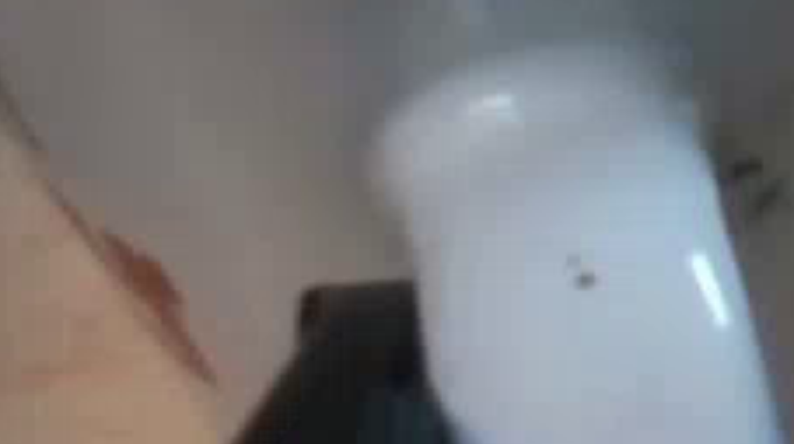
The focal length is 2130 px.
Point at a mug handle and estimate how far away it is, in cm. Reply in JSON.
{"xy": [592, 351], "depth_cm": 10.0}
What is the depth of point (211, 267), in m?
0.138
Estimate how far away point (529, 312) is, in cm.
10.3
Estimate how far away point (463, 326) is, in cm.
10.3
